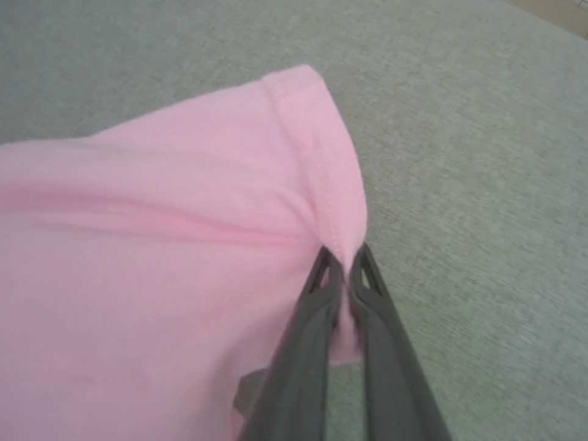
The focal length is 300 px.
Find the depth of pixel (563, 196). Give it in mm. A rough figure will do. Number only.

120

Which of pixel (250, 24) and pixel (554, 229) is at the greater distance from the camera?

pixel (250, 24)

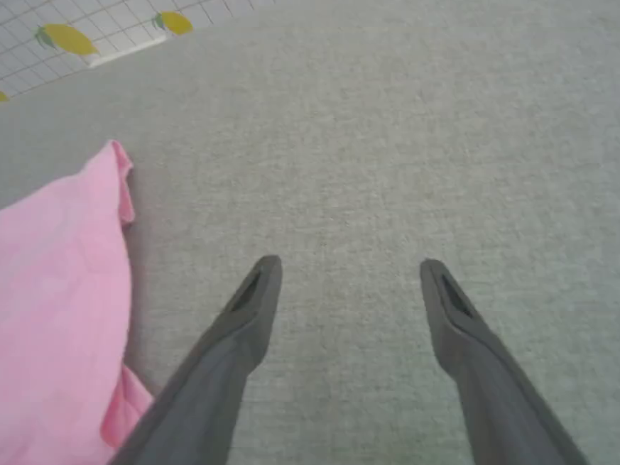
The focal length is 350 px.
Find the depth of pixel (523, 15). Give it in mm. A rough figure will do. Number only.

167

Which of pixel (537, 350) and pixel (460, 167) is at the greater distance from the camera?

pixel (460, 167)

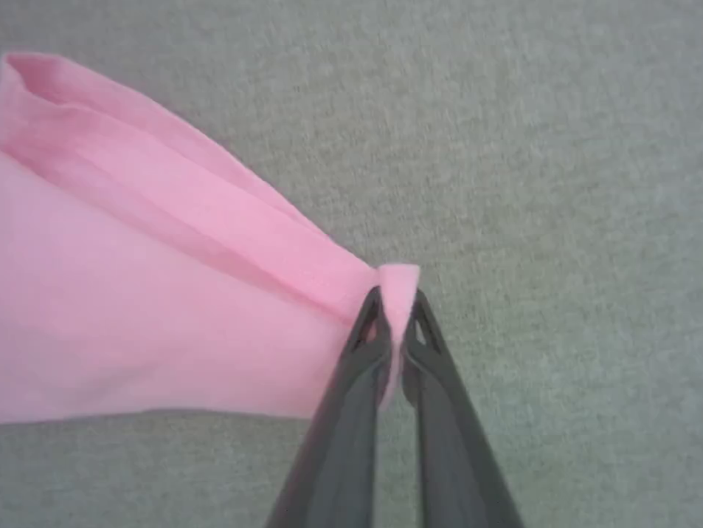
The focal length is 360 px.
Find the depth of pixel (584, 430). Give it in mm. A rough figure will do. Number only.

101

